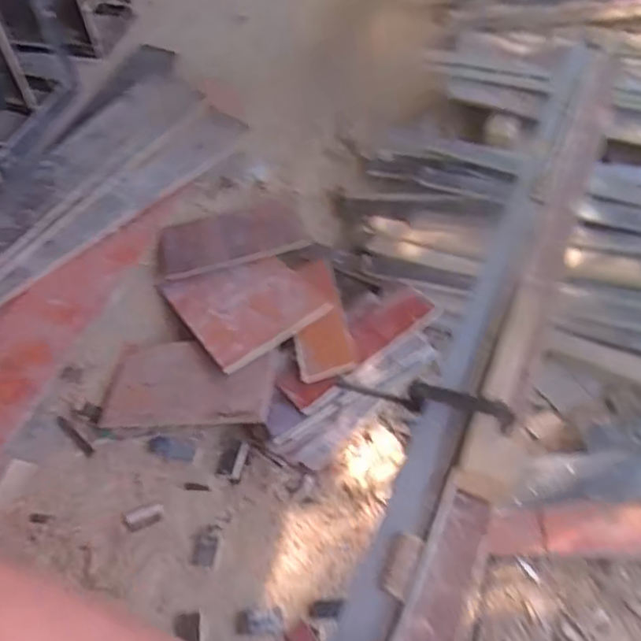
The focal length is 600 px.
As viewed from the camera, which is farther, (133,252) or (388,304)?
(133,252)

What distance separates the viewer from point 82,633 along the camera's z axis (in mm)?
354

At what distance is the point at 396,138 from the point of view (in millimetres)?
2181

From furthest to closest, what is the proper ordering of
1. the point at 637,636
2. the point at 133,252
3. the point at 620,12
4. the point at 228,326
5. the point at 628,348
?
1. the point at 620,12
2. the point at 133,252
3. the point at 228,326
4. the point at 628,348
5. the point at 637,636

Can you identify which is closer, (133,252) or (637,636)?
(637,636)

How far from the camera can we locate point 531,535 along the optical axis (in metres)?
1.267

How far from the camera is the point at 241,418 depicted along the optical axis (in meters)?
1.523

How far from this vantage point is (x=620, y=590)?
3.896ft

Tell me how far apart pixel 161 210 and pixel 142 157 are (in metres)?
0.309

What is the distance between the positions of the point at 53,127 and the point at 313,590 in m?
1.983

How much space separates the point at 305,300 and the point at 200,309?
0.331 m

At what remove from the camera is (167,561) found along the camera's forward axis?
4.654 ft

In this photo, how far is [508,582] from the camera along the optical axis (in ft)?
4.060

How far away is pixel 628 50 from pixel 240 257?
1.630 m

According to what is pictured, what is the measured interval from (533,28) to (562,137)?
5.694ft

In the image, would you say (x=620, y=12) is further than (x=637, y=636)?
Yes

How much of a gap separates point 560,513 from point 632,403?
343 mm

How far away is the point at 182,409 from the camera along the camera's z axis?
62.97 inches

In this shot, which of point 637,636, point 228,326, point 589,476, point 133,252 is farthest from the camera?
point 133,252

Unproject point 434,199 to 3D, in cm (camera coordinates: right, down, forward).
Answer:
(36.7, -39.0, 192.7)

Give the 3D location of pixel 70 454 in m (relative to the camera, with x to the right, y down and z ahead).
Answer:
(-0.670, 0.360, 1.599)

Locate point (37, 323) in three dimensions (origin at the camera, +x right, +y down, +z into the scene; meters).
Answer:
(-0.862, 0.008, 1.818)

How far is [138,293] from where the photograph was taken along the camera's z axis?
1.914 meters
